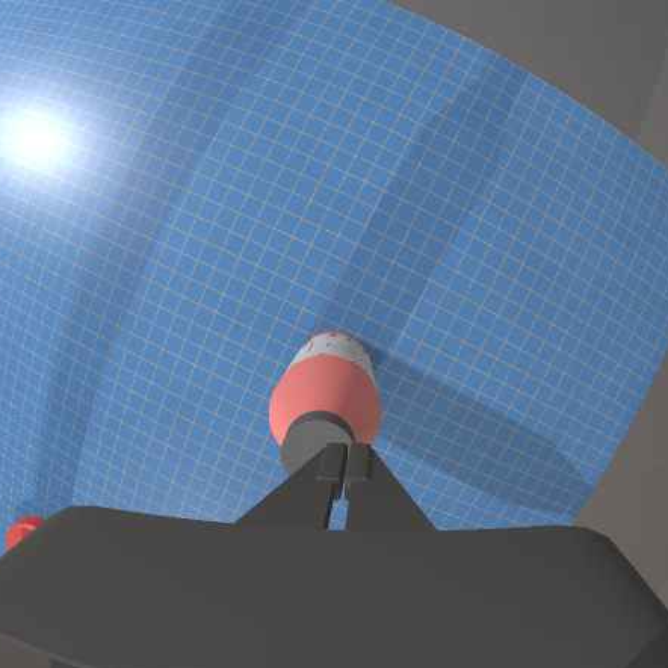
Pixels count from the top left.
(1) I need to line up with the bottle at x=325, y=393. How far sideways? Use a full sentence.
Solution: The horizontal offset in the image from the tool tip to the bottle at x=325, y=393 is 0.013m left.
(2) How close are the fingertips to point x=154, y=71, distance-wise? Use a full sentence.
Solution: The Euclidean distance from the gripper fingertips to point x=154, y=71 is 0.340m.
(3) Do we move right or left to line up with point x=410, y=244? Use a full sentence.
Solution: Aligning the TCP with point x=410, y=244 requires a shift to the right.
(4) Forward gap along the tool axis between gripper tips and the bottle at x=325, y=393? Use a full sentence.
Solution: The approach-axis offset between the TCP and the bottle at x=325, y=393 is 0.040m.
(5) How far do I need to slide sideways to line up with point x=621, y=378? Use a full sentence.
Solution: Measured left/right from the fingertips, point x=621, y=378 sits 0.222m right.
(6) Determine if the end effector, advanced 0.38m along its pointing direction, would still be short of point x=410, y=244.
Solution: no
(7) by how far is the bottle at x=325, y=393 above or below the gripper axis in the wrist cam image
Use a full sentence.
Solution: The gripper's vertical error to the bottle at x=325, y=393, expressed in its own frame, is 0.012m up.
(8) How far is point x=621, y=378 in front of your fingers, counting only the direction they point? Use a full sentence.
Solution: Only counting the approach direction, point x=621, y=378 is forward of the fingertip plane by 0.196m.
